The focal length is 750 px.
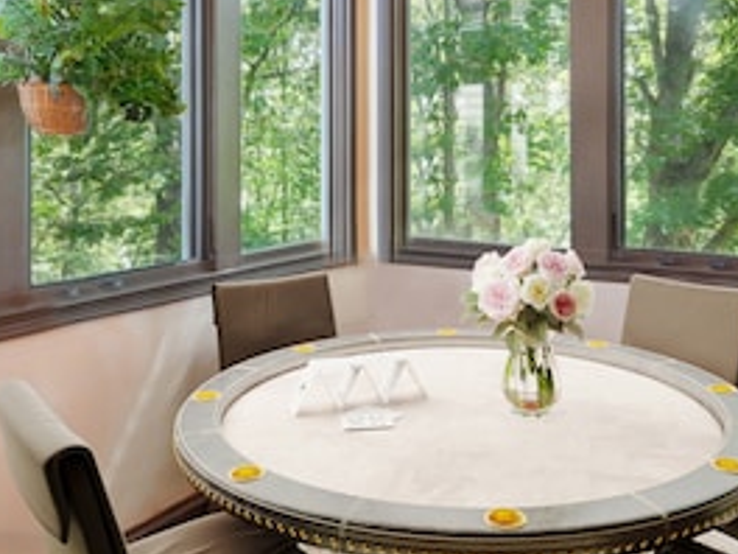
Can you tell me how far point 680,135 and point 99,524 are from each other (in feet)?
8.43

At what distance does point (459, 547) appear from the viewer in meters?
1.35

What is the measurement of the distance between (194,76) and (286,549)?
179cm

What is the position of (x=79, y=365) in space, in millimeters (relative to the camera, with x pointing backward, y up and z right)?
(-2462, -249, -890)

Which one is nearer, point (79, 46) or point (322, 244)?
point (79, 46)

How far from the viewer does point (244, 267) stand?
10.2ft

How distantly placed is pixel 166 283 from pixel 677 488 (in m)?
1.86

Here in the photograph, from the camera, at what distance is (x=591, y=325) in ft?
10.5

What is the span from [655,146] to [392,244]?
4.40ft

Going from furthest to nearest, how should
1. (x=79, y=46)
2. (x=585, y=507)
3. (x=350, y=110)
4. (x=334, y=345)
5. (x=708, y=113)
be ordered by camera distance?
(x=350, y=110) → (x=708, y=113) → (x=334, y=345) → (x=79, y=46) → (x=585, y=507)

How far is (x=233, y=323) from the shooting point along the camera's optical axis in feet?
8.51

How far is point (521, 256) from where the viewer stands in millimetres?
1789

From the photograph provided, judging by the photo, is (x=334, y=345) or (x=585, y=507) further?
(x=334, y=345)

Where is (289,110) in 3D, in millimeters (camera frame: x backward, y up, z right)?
(-3371, 774, -359)

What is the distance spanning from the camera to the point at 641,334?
2.64 m

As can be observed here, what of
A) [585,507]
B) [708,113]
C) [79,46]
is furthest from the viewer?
[708,113]

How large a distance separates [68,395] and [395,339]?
102cm

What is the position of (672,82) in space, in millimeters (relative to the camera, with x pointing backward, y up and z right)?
(-2950, 810, 1263)

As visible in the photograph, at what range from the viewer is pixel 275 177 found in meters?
3.34

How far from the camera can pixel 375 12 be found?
3.57 m

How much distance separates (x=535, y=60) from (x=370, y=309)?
1471 mm

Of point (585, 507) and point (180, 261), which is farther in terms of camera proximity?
point (180, 261)

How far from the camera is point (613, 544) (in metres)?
1.36
